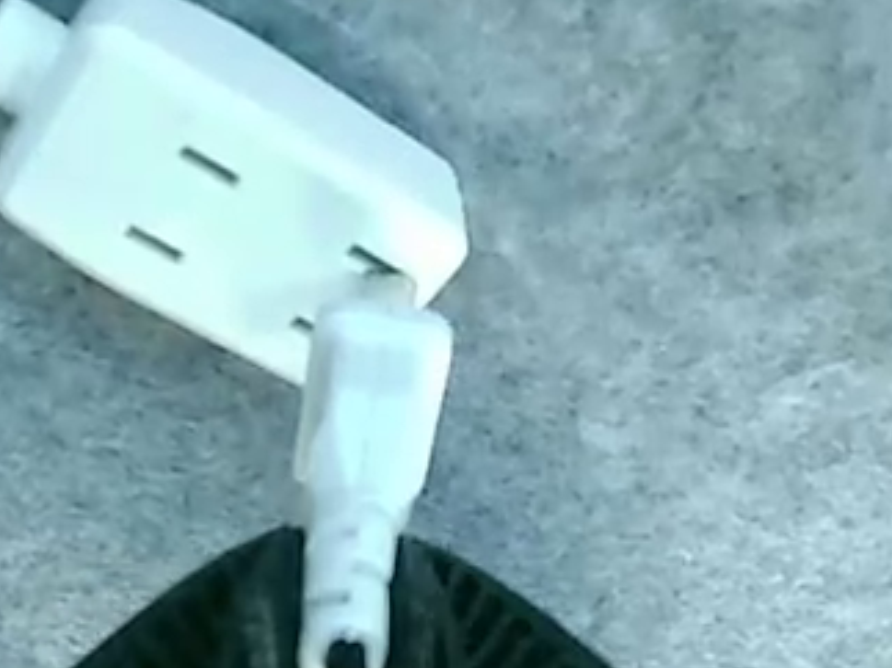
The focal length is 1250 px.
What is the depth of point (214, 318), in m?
0.15
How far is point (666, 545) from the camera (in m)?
0.20
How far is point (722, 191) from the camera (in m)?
0.17
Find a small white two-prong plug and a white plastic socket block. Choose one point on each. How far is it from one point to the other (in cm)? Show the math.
Small white two-prong plug: pixel (368, 409), depth: about 12.9 cm
White plastic socket block: pixel (225, 208), depth: about 14.8 cm
Offset across the image: about 2.9 cm
Depth offset = 14.8 - 12.9 = 1.9 cm
Straight-line distance = sqrt(offset across the image^2 + depth offset^2) = sqrt(2.9^2 + 1.9^2) = 3.5 cm
